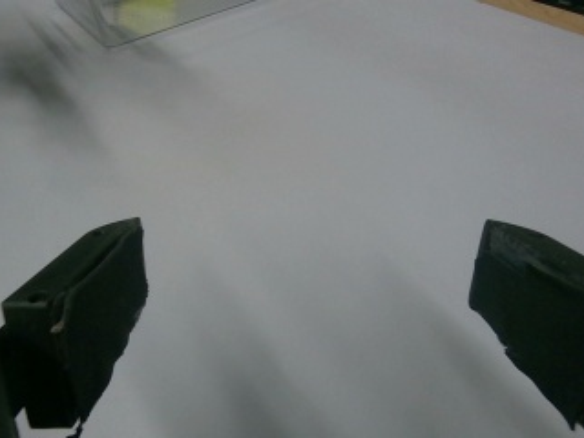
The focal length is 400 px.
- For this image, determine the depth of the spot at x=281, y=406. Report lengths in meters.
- Estimated at 0.154 m.
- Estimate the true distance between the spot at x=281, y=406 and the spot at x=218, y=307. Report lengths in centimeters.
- I get 5.2 cm.
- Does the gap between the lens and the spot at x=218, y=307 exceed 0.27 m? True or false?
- false
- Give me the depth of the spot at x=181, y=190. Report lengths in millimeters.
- Roughly 231 mm.
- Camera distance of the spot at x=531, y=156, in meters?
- Maybe 0.249 m.
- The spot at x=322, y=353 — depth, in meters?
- I'd estimate 0.168 m.
